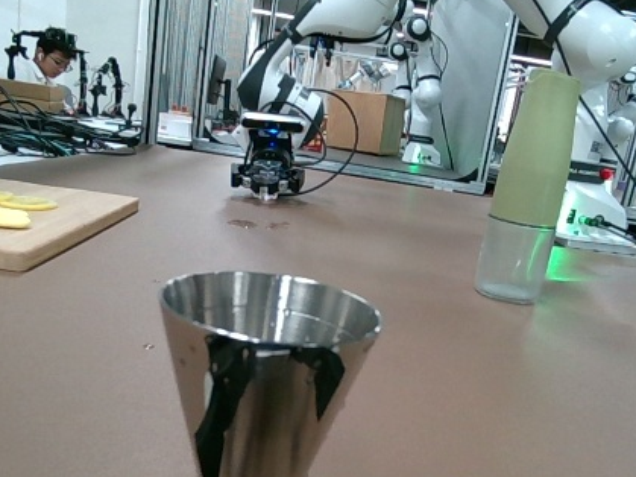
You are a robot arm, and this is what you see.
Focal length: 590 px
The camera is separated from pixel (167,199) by 92.3 cm.
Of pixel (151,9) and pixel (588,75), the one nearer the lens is pixel (588,75).
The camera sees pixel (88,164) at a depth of 118.9 cm.
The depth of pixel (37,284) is 45.6 cm.
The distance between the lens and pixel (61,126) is 150.4 cm.
